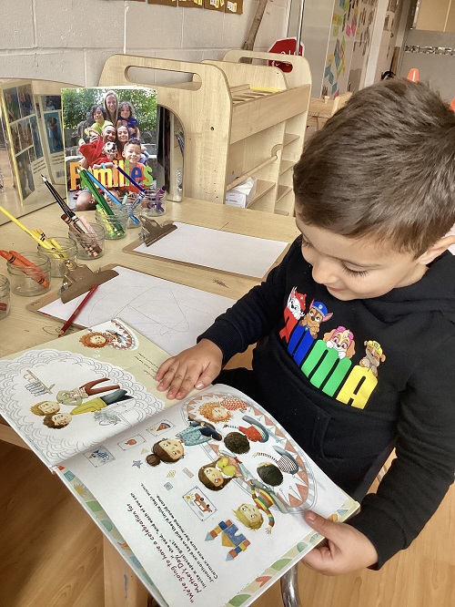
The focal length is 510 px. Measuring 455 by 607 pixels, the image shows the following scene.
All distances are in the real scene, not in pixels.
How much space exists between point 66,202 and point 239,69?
990 mm

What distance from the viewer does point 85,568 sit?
3.70 feet

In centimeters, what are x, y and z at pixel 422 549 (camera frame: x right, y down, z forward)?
(47, 60, 123)

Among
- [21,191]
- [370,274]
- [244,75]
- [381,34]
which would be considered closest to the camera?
[370,274]

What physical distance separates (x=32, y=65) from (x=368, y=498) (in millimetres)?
1082

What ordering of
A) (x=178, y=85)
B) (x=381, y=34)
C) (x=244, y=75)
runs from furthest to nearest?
1. (x=381, y=34)
2. (x=244, y=75)
3. (x=178, y=85)

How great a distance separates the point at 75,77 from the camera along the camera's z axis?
49.4 inches

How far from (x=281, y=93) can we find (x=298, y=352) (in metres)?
1.17

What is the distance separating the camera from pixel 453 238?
59 cm

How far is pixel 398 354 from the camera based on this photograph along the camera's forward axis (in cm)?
64

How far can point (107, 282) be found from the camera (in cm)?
87

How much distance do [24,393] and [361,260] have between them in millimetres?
419

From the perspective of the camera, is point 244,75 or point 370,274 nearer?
point 370,274

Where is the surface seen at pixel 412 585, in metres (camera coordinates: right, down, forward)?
(0.42, 0.63, 1.14)

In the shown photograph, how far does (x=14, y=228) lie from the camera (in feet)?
3.34

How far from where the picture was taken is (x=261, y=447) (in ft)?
1.97

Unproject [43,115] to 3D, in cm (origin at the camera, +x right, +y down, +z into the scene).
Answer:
(-40, -40, 109)

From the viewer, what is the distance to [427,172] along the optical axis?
1.72 ft

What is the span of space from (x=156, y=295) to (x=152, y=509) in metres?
0.40

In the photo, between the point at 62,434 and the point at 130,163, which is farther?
the point at 130,163

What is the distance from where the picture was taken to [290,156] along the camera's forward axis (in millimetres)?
2246

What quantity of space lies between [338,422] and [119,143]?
0.79 metres
